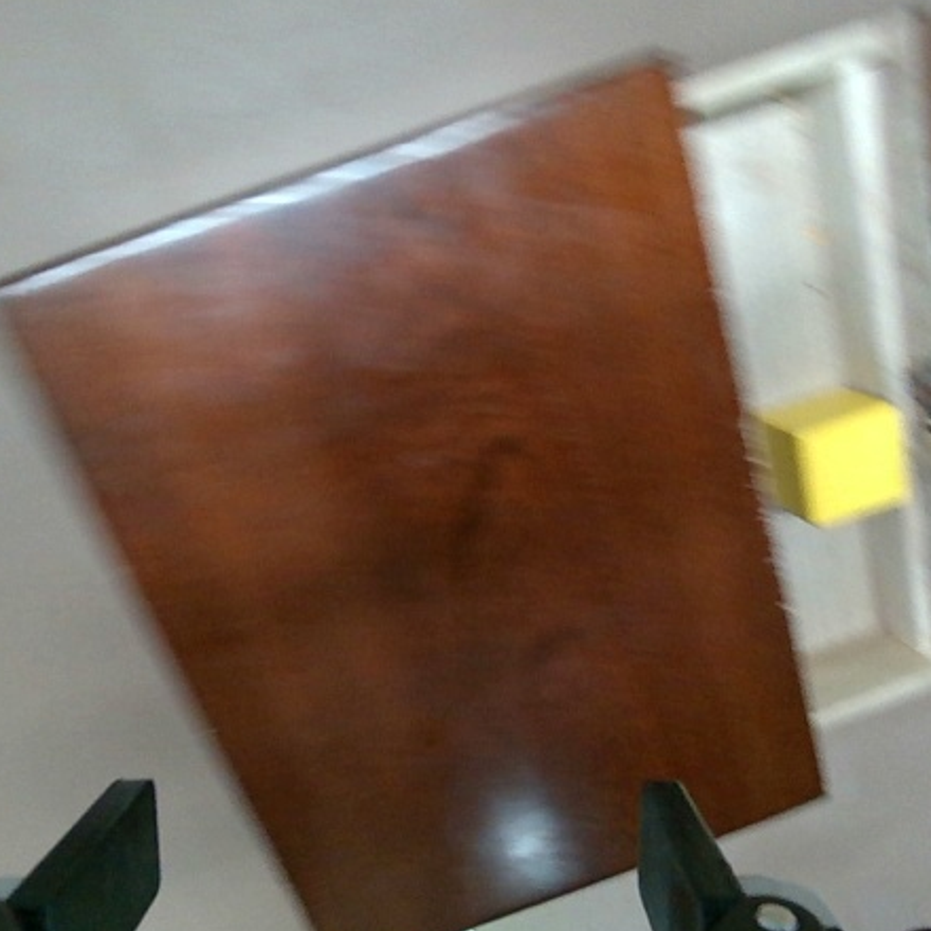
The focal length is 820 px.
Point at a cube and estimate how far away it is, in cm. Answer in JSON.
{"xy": [836, 441], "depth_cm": 39.6}
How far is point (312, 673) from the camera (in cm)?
34.1
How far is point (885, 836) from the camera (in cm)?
68.5
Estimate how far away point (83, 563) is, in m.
0.531
